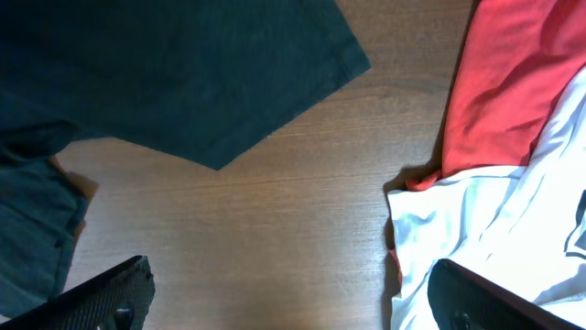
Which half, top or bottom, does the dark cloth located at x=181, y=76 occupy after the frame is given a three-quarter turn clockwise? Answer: bottom
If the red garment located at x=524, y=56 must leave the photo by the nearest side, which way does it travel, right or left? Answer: right
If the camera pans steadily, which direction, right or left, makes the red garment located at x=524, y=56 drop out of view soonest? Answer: left
